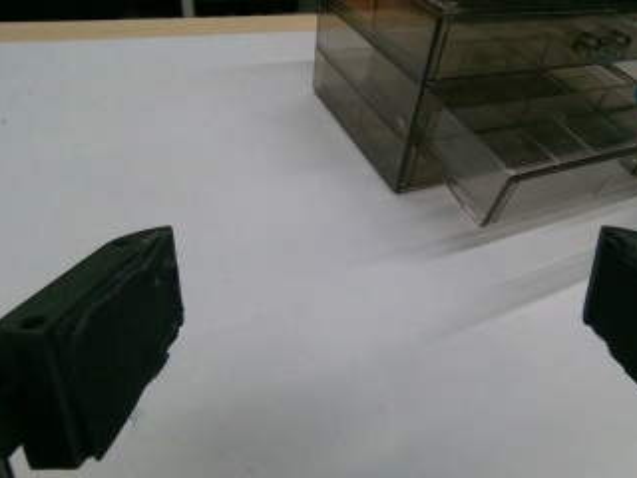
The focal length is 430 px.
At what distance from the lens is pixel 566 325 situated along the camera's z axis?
20.0 centimetres

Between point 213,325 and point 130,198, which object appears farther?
point 130,198

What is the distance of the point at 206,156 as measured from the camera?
271 millimetres

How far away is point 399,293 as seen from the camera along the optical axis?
0.207 m

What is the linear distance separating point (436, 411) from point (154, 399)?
108 millimetres

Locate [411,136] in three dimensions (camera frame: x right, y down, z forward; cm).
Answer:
(5.0, -5.5, 22.9)

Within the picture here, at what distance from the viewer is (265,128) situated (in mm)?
299

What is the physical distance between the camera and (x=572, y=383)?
179 millimetres

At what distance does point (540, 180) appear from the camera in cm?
18.0

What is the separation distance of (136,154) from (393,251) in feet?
0.537

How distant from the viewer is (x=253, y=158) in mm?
274

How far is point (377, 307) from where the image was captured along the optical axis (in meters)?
0.201

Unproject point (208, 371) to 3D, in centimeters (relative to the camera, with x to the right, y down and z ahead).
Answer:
(-4.3, 5.2, 17.4)

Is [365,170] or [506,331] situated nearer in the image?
[506,331]

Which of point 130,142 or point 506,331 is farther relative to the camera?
point 130,142

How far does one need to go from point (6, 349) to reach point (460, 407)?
0.511 ft

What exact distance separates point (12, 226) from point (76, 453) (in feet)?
0.638

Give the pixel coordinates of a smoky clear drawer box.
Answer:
(490, 60)
